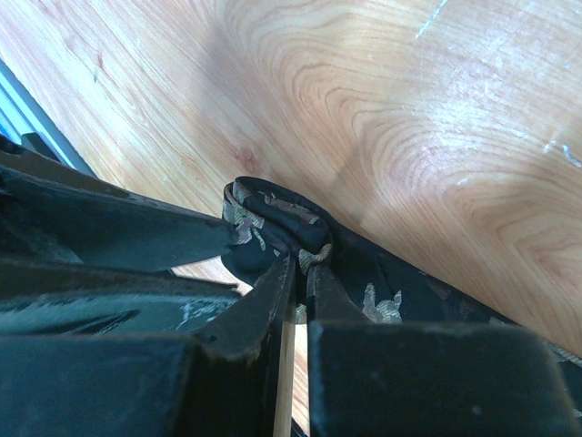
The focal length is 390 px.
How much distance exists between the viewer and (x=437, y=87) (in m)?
0.12

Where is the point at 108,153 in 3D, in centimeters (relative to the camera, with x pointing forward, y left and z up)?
(27.3, 12.3, 4.4)

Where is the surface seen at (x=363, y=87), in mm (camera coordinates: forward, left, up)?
(133, -25, 45)

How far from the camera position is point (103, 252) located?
5.91 inches

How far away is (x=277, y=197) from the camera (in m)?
0.16

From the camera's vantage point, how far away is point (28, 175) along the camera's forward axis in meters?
0.13

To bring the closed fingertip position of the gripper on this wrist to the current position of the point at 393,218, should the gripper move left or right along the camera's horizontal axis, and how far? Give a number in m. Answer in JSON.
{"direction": "right", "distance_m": 0.032}

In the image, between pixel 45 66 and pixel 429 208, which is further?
pixel 45 66

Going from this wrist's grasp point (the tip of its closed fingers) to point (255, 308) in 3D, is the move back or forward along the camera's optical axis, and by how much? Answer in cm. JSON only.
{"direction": "back", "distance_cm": 5.4}

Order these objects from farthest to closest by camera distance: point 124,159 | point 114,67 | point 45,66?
point 45,66
point 124,159
point 114,67

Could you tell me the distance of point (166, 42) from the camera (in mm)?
195

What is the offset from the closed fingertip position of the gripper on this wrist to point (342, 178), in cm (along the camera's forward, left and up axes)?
(0.1, -1.5, 3.2)

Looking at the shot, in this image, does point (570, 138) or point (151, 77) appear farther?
point (151, 77)

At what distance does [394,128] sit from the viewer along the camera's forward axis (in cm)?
13.0

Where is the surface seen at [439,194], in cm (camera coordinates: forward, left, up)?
(12.6, -5.0, 0.8)

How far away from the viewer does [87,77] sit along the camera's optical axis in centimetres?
25.9

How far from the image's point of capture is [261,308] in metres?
0.10

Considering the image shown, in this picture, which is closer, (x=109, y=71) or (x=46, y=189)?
(x=46, y=189)

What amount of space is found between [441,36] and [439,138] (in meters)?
0.03

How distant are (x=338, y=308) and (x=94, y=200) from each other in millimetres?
93

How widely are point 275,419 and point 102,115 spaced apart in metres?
0.25

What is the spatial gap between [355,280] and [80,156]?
251 mm

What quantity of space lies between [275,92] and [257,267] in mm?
71

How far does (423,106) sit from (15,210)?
0.444ft

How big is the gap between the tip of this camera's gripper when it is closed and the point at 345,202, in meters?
0.03

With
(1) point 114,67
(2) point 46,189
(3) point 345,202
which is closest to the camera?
(2) point 46,189

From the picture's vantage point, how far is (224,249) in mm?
162
